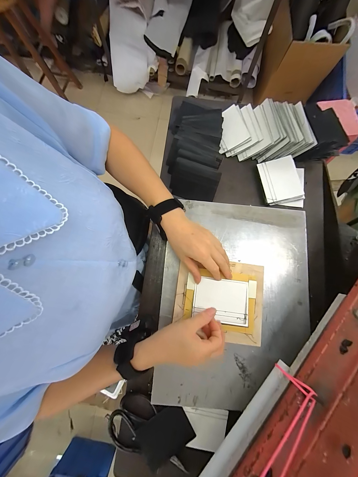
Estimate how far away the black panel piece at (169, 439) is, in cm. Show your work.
Endpoints: (141, 452), (188, 419)
True span ~ 11.5 cm
Span in pixels = sqrt((188 - 141)**2 + (452 - 419)**2) = 57 px
Focal length ~ 180 px
Depth = focal length * true span / span in pixels = 180 * 11.5 / 57 = 36.3 cm
